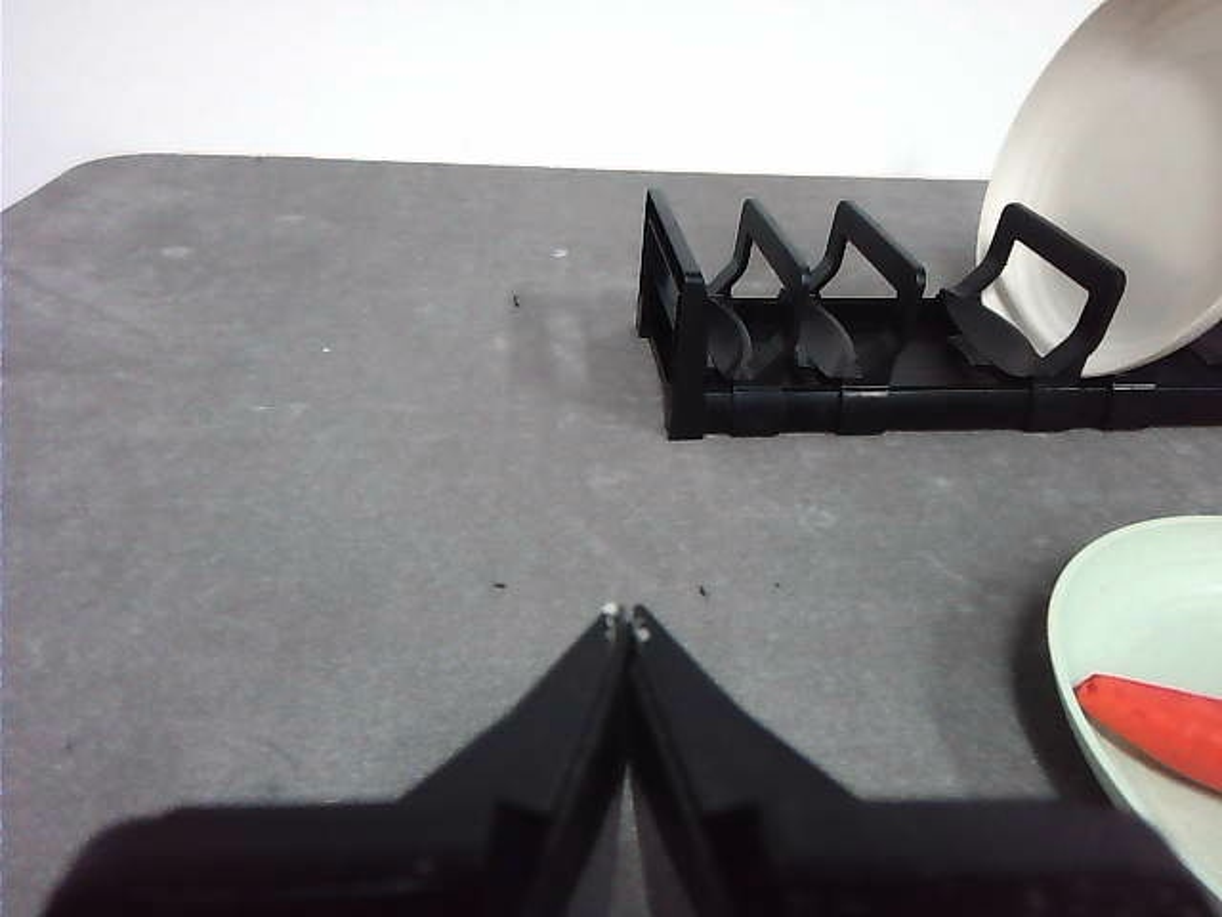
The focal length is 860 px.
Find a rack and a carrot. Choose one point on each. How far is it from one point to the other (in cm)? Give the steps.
Rack: at (860, 362), depth ≈ 42.6 cm
Carrot: at (1161, 723), depth ≈ 25.2 cm
Difference in the image plane ≈ 13.0 cm
Depth difference = 42.6 − 25.2 = 17.4 cm
Straight-line distance = √(difference in the image plane² + depth difference²) = √(13.0² + 17.4²) = 21.7 cm
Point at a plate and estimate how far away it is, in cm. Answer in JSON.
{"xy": [1146, 633], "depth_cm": 29.9}
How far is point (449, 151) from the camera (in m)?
0.735
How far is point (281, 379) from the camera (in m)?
0.423
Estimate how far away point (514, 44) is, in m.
0.696
